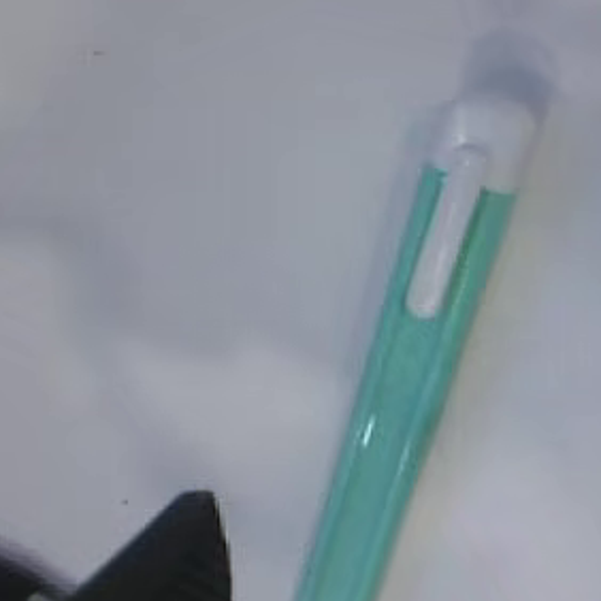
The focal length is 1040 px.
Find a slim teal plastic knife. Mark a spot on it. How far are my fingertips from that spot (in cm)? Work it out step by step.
Where the fingertips would meet: at (446, 518), depth ≈ 12.1 cm
Slim teal plastic knife: at (467, 184), depth ≈ 16.2 cm
Forward = object depth − fingertip depth = 16.2 − 12.1 = 4.1 cm
Right of the fingertips ≈ 0.3 cm
Down from the fingertips ≈ -4.3 cm
Total distance = √(forward² + right² + down²) = √(4.1² + 0.3² + (-4.3)²) = 5.9 cm
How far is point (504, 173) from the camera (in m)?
0.161
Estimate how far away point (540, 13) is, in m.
0.162
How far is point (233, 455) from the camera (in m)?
0.211
